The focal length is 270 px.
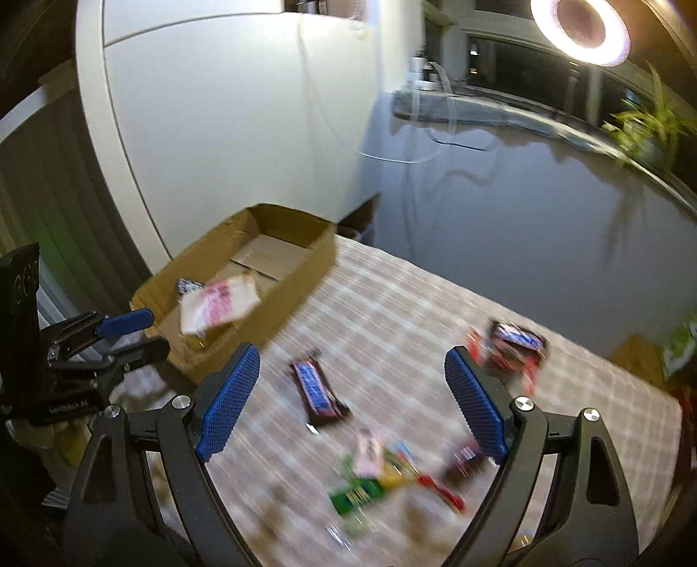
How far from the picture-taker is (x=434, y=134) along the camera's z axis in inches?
23.51

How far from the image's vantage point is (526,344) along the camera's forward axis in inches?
9.52

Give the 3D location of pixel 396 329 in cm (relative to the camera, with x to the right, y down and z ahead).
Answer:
(5.3, 6.1, 29.7)

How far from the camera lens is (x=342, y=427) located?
0.720 feet

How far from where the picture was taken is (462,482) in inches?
6.56

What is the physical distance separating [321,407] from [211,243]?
0.28 meters

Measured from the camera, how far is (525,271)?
653mm

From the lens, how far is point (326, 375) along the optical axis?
0.857 ft

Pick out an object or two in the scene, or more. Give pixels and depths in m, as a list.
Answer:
- checked tablecloth (392, 305): 0.322 m
- dark chocolate bar (316, 388): 0.232 m

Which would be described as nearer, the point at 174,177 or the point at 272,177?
the point at 174,177

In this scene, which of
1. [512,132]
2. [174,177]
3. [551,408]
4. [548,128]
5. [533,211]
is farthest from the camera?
[533,211]

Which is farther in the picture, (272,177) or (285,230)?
(272,177)

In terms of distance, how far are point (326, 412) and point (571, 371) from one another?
0.935 ft

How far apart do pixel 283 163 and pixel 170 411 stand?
492 mm

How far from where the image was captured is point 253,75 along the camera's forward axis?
331 millimetres

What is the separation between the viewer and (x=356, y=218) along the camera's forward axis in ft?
2.83

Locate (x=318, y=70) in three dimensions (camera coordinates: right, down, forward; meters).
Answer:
(-0.062, -0.414, 0.425)

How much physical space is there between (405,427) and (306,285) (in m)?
0.20
